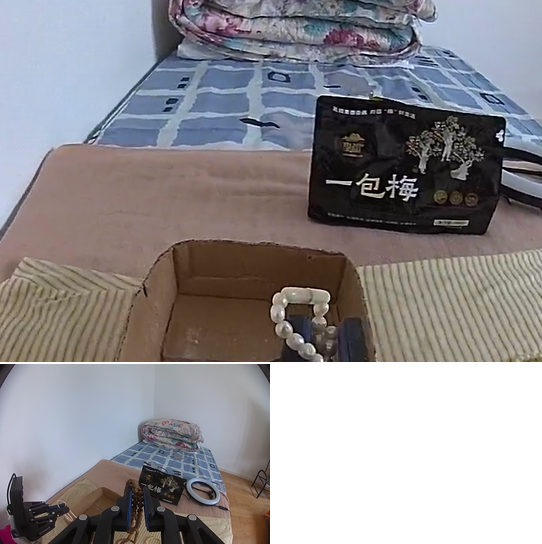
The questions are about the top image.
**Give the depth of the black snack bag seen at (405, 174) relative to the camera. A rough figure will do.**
About 52 centimeters

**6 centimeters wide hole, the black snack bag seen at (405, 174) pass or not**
No

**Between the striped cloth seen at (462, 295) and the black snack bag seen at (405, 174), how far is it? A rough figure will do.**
About 16 centimeters

